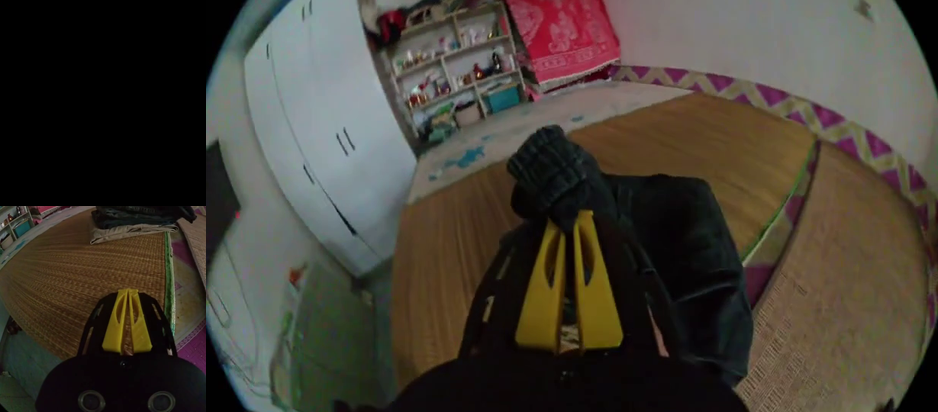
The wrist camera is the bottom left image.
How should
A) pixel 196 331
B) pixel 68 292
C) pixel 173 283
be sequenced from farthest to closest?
pixel 68 292
pixel 173 283
pixel 196 331

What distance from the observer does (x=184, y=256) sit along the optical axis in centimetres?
25.6

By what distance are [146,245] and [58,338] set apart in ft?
1.298

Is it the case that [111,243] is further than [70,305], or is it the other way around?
[111,243]

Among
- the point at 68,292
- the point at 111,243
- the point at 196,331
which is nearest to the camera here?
the point at 196,331

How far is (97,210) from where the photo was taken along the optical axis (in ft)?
1.164

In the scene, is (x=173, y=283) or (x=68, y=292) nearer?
(x=173, y=283)

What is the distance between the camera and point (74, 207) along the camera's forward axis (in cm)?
139.3

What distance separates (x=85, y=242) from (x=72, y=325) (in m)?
0.346

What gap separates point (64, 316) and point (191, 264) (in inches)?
16.86

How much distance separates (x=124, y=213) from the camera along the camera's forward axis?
0.914 ft

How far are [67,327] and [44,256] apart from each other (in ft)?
1.316

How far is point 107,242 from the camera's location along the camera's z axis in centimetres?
33.8

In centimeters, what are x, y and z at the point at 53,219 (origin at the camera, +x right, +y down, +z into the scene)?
(-93.4, -132.9, 112.0)

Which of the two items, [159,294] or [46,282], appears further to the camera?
[46,282]

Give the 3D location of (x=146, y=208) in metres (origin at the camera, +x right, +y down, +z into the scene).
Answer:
(0.156, -0.419, 0.247)

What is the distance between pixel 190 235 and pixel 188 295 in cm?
44.6

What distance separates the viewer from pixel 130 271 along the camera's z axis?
0.246 meters

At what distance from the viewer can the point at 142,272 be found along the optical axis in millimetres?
235

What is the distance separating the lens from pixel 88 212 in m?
0.770

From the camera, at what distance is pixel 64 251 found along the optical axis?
375 millimetres

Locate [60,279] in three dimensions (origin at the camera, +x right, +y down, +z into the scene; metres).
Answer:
(-0.130, -0.081, 0.288)

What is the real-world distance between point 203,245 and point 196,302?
1.276 feet
